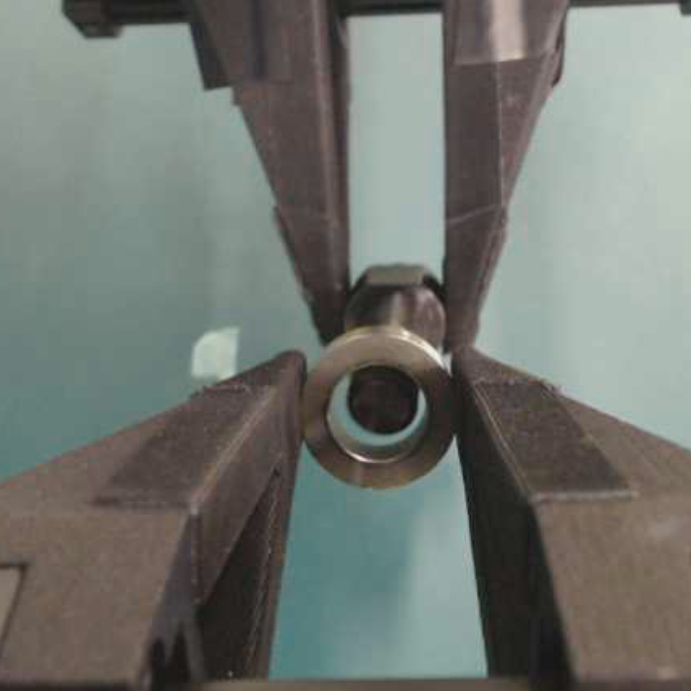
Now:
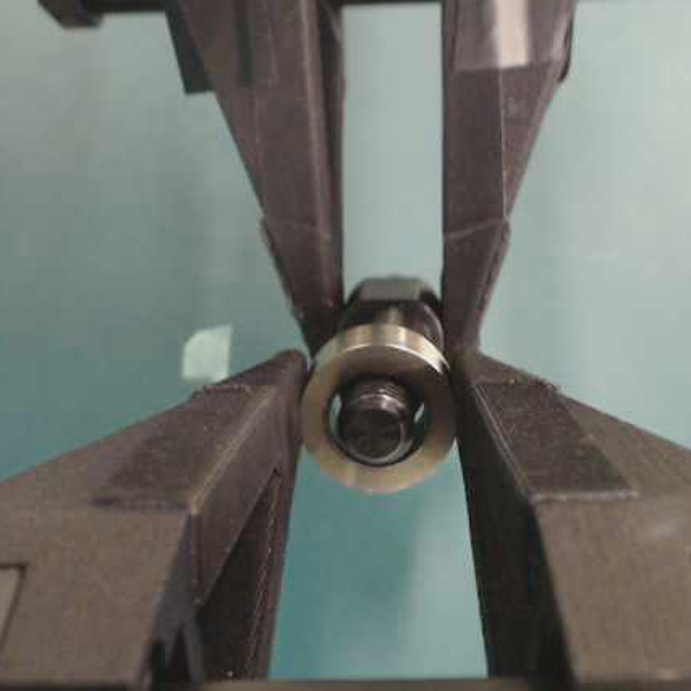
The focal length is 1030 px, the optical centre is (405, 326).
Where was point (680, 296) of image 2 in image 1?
[667, 300]
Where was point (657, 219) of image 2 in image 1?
[645, 227]
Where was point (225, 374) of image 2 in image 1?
[231, 373]
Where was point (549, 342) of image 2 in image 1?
[543, 343]
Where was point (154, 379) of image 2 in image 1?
[165, 377]
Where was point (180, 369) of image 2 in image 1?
[190, 369]
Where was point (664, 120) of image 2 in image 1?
[651, 133]
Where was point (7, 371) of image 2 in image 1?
[23, 369]
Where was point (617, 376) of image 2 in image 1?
[608, 375]
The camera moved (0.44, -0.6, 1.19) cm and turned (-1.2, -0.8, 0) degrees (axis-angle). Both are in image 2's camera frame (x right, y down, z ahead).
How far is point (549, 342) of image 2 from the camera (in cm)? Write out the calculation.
In image 1: (543, 343)
Lens distortion: small
Without the rotation = (543, 343) rotated by (1.2, 0.8, 0) degrees = (558, 321)
Shift in y = 321 - 342 = -21 px
Pixels from centre = 321 - 326 = -5 px
Depth = (focal length * move down - pixels from centre * move ahead) / shift = (1030 * (-0.6) - (-5) * 1.19) / (-21) = (-618 - (-5.95)) / (-21) = -612.05 / (-21) = 29.1 cm
